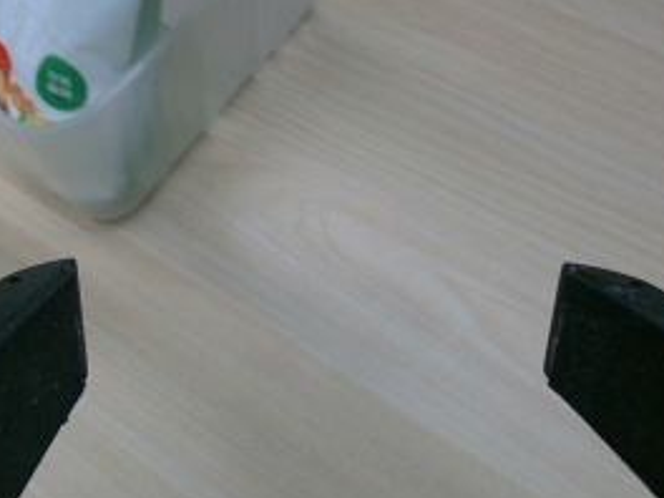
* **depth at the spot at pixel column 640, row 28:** 377 millimetres
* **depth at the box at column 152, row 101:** 229 millimetres
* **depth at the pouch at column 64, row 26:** 212 millimetres
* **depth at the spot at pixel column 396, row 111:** 326 millimetres
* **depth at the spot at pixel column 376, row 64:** 341 millimetres
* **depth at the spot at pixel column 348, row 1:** 364 millimetres
